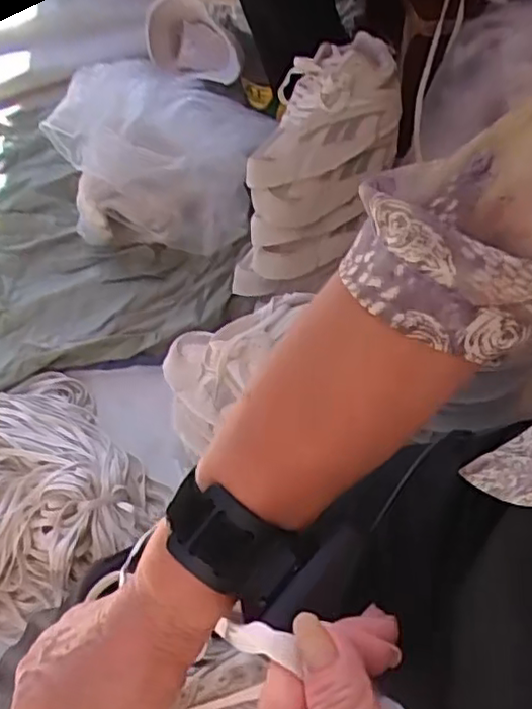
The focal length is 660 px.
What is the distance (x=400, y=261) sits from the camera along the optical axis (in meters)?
0.25

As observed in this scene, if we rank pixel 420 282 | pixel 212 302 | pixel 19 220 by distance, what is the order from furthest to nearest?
pixel 19 220
pixel 212 302
pixel 420 282

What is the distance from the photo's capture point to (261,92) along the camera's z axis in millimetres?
1270

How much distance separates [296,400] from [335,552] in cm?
7.5

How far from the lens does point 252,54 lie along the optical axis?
3.965 ft

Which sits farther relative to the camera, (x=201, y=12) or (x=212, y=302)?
(x=201, y=12)

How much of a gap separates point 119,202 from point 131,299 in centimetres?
15.9

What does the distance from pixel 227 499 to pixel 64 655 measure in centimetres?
10.5

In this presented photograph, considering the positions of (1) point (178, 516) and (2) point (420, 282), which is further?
(1) point (178, 516)

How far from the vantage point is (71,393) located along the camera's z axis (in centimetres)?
95.9

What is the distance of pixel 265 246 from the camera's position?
2.885ft

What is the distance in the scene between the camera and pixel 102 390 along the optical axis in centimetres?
95.7

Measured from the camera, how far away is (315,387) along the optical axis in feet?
0.88

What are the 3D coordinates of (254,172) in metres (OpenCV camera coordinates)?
(-0.015, -0.231, 0.843)

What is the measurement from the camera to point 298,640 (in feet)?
0.73

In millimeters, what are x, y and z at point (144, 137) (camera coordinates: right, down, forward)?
(-191, -340, 1040)

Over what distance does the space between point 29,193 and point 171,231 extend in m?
0.37

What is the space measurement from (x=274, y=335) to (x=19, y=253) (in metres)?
0.72

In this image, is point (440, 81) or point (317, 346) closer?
point (317, 346)

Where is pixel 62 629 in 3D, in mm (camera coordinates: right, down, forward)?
(-99, 133, 314)

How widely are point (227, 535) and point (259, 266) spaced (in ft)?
2.08

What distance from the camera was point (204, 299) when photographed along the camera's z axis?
101.7cm

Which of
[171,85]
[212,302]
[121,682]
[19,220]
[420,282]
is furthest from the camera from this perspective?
[19,220]
